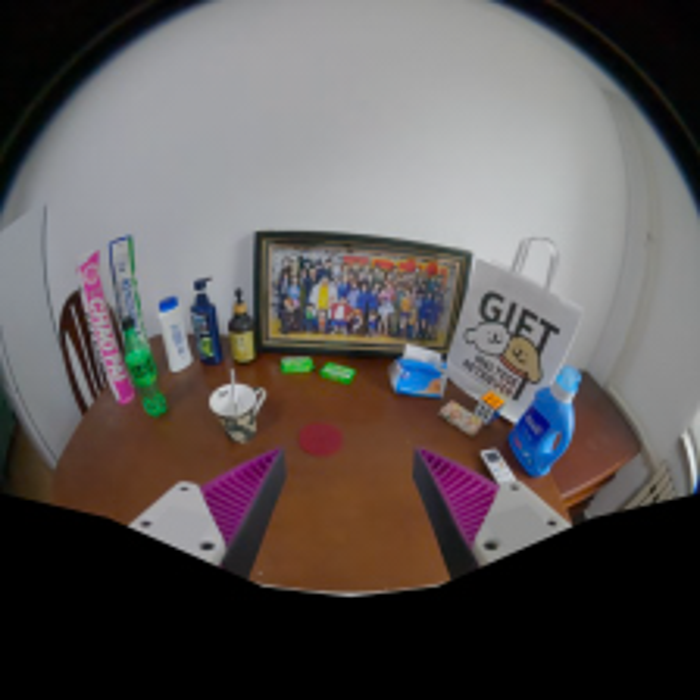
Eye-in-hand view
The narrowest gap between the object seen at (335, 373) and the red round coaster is 14.6 centimetres.
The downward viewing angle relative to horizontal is 32 degrees.
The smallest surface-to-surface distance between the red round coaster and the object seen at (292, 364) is 18.5 centimetres.
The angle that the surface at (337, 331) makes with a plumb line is 10 degrees.
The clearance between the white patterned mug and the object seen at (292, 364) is 9.7 centimetres.
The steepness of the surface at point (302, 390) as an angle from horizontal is 0 degrees.
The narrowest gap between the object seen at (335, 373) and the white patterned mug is 16.3 centimetres.
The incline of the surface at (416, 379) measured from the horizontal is 71 degrees.
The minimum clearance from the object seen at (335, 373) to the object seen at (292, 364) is 2.5 centimetres.
